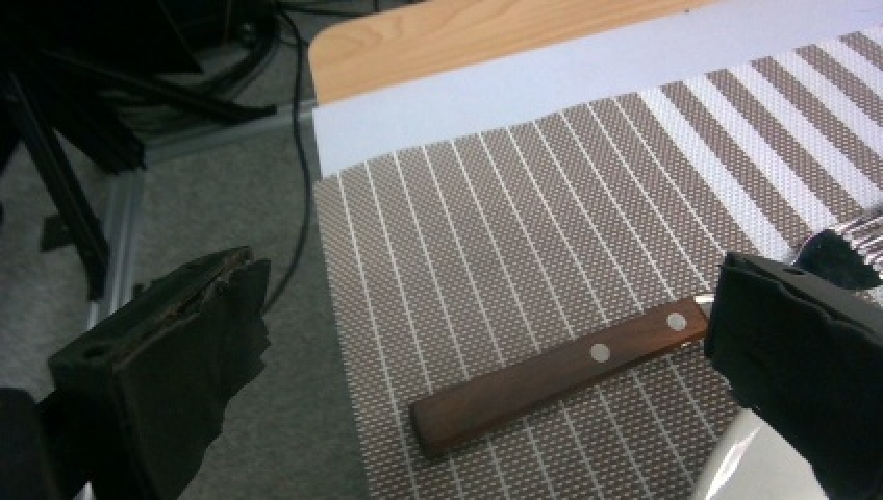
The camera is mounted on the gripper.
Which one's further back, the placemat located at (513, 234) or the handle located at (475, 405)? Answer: the placemat
